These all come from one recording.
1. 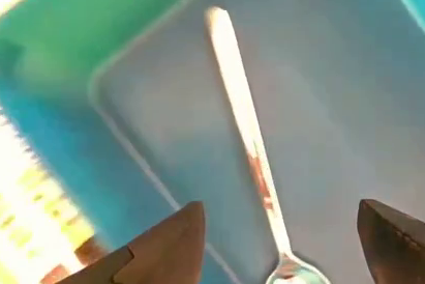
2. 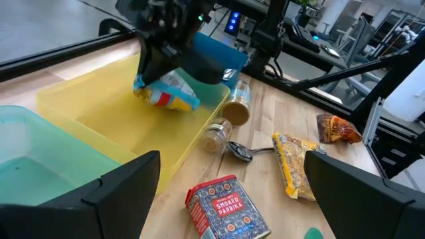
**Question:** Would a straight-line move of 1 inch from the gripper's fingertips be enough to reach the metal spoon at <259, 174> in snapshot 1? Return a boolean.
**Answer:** False

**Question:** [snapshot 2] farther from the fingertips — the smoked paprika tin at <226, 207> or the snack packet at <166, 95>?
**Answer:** The snack packet

